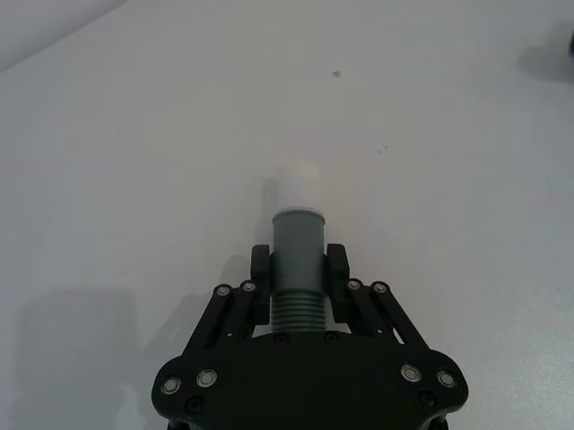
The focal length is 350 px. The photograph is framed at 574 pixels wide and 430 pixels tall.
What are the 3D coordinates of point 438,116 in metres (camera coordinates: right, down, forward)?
(0.095, -0.063, 0.219)

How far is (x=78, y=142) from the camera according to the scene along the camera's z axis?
0.24 meters

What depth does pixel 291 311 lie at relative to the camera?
0.15 m

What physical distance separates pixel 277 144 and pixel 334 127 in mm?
38

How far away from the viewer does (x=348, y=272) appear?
0.512 ft

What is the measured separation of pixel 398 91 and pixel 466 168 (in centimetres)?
7.0

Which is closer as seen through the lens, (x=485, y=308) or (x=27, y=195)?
(x=485, y=308)

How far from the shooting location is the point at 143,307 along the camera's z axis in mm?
180

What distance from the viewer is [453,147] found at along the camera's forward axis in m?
0.21

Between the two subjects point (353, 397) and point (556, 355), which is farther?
point (556, 355)

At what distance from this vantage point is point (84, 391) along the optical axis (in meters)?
0.16

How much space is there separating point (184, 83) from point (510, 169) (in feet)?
0.72

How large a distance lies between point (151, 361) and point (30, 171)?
0.16 meters

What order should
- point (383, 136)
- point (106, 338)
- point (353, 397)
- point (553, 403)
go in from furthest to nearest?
point (383, 136)
point (106, 338)
point (553, 403)
point (353, 397)

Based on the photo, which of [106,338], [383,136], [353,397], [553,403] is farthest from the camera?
[383,136]

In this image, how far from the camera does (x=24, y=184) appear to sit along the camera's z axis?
0.23 metres

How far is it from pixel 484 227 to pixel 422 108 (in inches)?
3.40

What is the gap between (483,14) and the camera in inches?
9.86

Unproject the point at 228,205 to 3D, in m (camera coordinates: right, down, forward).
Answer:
(-0.033, -0.006, 0.204)

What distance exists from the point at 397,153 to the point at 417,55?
0.09 m

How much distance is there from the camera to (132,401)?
0.526ft

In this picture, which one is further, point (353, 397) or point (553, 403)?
point (553, 403)

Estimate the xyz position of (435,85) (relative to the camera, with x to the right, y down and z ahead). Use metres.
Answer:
(0.098, -0.086, 0.231)
